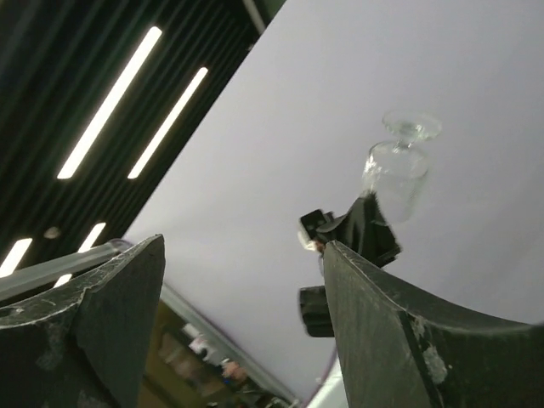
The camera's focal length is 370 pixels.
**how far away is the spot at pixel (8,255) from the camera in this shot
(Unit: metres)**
Approximately 2.682 m

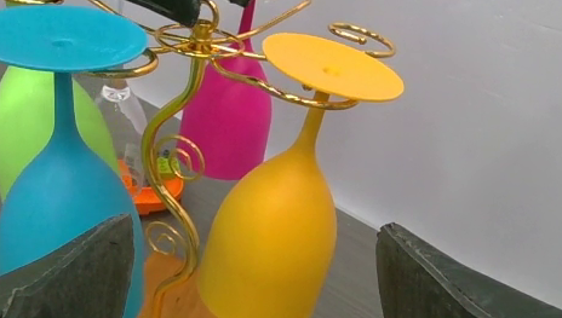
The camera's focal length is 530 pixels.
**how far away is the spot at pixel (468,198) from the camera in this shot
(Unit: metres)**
Approximately 0.696 m

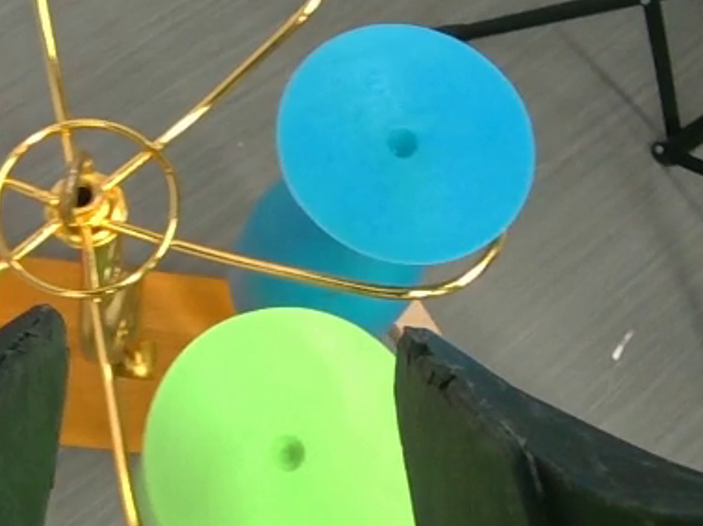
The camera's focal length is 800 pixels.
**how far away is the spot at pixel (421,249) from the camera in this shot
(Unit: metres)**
Approximately 0.227 m

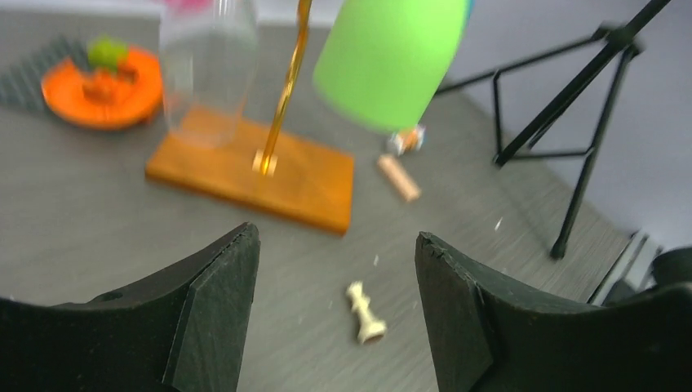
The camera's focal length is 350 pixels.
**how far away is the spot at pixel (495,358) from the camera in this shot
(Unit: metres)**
Approximately 0.072 m

